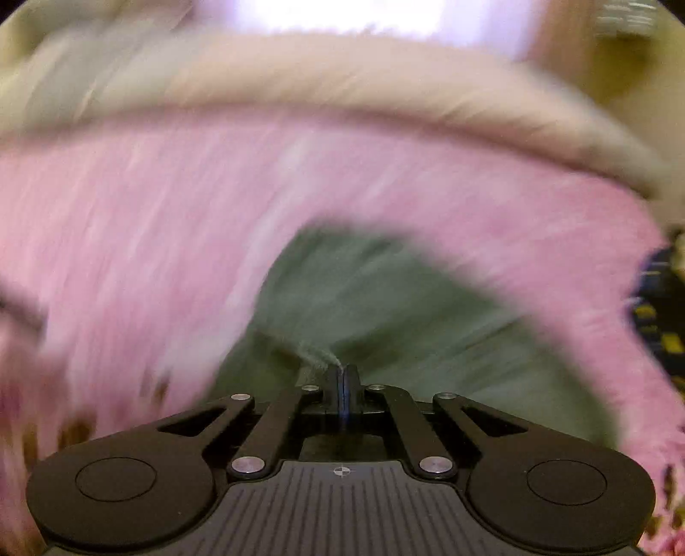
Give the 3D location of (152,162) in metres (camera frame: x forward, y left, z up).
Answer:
(0.415, 0.295, 0.215)

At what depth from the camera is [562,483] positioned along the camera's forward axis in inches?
1.67

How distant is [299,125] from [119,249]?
35.8 centimetres

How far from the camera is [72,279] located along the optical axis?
25.8 cm

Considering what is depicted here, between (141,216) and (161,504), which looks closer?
(161,504)

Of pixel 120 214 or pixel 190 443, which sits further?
pixel 120 214

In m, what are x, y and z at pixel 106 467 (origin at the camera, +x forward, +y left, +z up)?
(0.045, 0.047, -0.035)

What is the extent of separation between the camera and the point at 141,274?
0.280 meters

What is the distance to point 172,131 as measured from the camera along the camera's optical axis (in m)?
0.489

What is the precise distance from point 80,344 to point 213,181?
275 millimetres

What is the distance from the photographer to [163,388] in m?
0.215

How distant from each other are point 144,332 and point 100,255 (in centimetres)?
13.4

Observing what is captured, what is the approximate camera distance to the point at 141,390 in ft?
0.687

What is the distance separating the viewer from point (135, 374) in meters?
0.217

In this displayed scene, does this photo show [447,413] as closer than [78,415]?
Yes

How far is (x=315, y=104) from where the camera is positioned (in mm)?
481

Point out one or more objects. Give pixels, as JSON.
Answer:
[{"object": "beige quilt", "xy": [300, 81]}, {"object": "green garment", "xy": [385, 308]}]

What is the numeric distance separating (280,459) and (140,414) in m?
0.201
